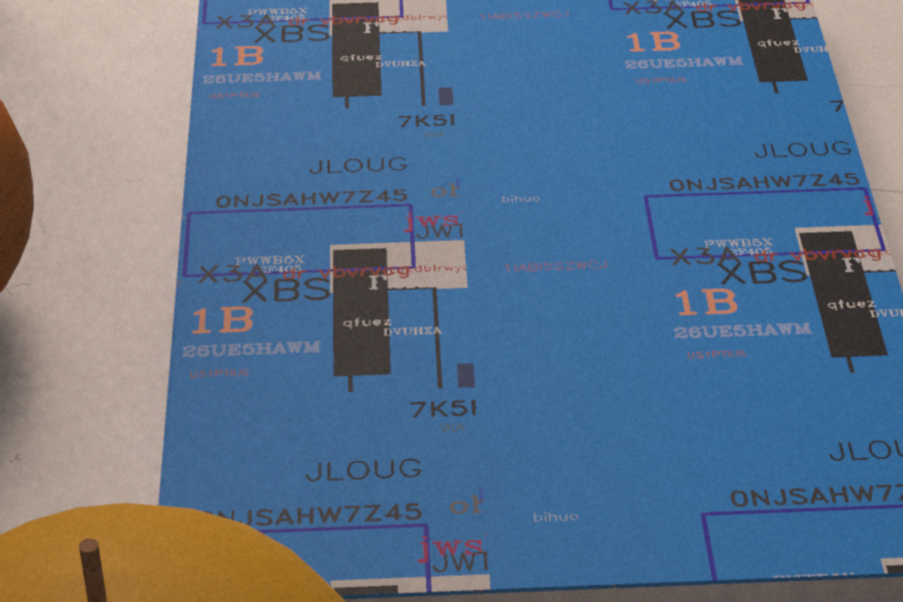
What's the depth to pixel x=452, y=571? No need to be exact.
It's 39 centimetres away.

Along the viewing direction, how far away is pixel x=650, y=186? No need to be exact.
About 47 centimetres.

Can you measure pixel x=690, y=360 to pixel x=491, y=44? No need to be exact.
I get 11 centimetres.

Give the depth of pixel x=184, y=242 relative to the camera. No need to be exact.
It's 46 centimetres away.

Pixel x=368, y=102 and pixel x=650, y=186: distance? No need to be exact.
Roughly 7 centimetres.

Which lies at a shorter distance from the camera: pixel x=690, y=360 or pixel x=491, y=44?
Pixel x=690, y=360 is the nearer one.

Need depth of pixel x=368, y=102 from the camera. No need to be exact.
Around 50 centimetres.

